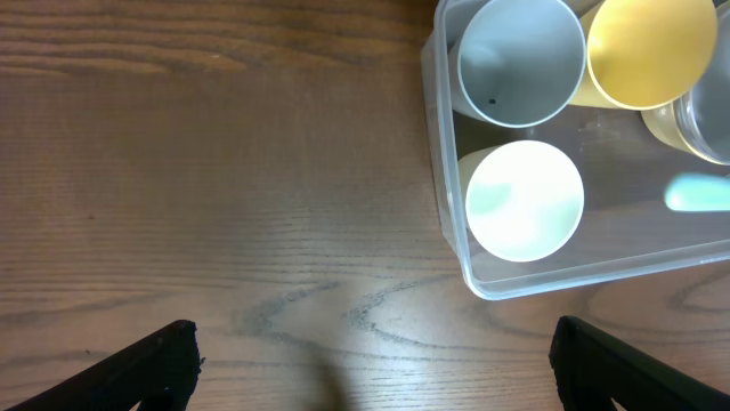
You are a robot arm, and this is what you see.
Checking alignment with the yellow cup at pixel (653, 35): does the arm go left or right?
Right.
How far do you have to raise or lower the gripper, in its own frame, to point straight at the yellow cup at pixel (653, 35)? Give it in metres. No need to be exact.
0.07 m up.
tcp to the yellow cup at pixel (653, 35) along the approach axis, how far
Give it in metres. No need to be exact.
0.19 m.
